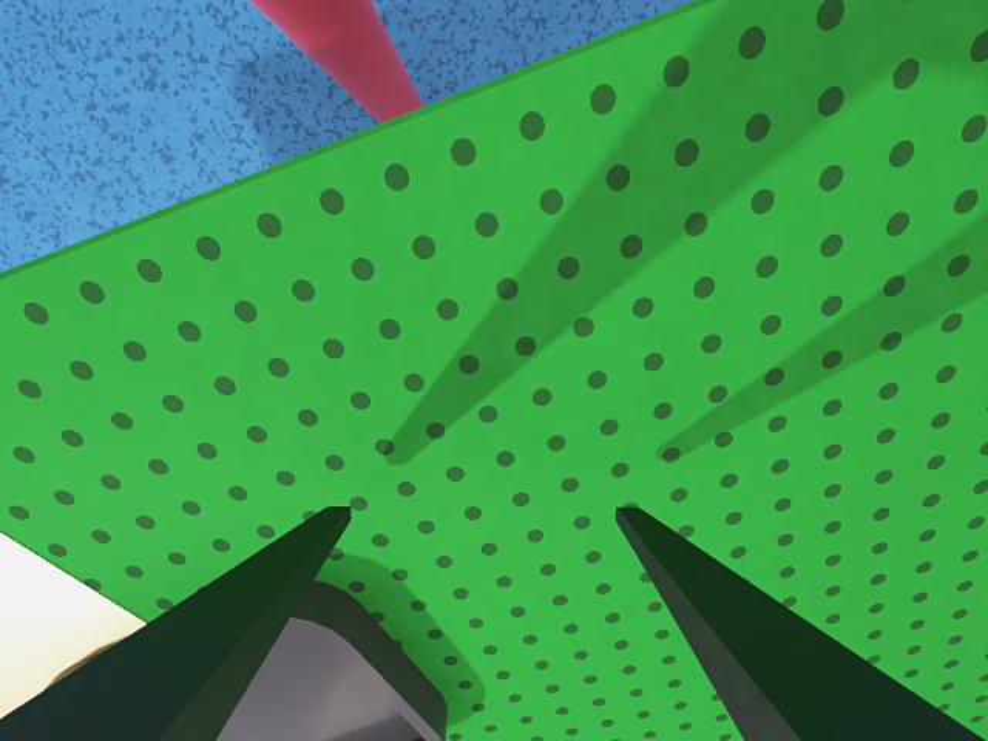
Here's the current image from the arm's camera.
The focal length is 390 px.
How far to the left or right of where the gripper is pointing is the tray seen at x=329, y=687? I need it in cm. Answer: 6.7 centimetres to the left.
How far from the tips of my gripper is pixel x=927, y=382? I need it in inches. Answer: 5.9 inches.
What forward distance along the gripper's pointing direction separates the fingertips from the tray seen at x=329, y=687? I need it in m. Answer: 0.034 metres.
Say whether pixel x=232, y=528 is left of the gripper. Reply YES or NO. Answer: YES.
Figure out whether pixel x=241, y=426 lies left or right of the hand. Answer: Left.
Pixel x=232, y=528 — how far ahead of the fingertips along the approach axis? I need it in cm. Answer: 1.6 centimetres.
